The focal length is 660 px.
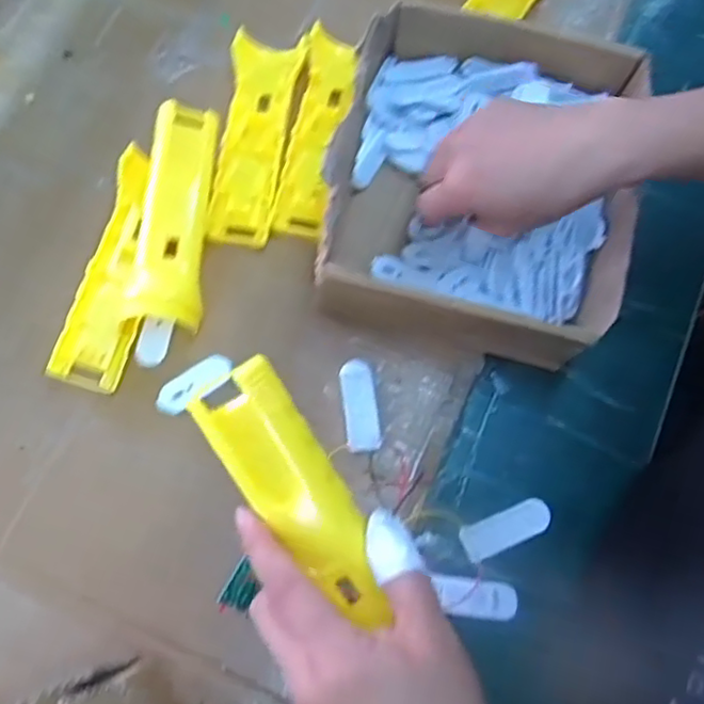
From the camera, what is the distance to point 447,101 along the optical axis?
462 millimetres

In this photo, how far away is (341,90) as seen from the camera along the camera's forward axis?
1.598 feet

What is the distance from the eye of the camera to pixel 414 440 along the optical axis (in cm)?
42.5

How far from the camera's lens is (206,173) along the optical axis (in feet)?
1.49

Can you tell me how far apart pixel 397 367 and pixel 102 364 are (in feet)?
0.62

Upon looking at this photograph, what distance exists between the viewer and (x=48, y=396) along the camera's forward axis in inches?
16.93

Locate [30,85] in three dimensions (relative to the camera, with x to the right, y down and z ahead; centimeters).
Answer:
(-23.8, -19.7, 49.0)

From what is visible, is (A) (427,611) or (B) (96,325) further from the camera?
(B) (96,325)

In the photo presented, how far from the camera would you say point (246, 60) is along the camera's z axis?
485 mm

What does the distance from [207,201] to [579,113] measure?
24.1cm

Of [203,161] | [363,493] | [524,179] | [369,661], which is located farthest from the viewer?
[203,161]

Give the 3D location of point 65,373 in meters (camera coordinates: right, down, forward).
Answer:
(-0.178, 0.014, 0.412)

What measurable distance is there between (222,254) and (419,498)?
210 millimetres

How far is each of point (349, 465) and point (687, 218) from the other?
303 millimetres

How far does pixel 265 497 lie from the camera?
29.6 centimetres

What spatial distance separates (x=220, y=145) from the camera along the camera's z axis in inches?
18.07

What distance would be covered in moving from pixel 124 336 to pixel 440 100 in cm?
26.9

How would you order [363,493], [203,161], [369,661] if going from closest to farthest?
[369,661], [363,493], [203,161]

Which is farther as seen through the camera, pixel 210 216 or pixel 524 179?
pixel 210 216

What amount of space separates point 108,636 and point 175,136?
32.3 cm

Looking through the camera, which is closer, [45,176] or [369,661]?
[369,661]

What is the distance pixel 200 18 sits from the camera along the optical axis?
0.53 metres

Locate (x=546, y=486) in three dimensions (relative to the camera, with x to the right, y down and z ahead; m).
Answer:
(0.124, 0.086, 0.421)
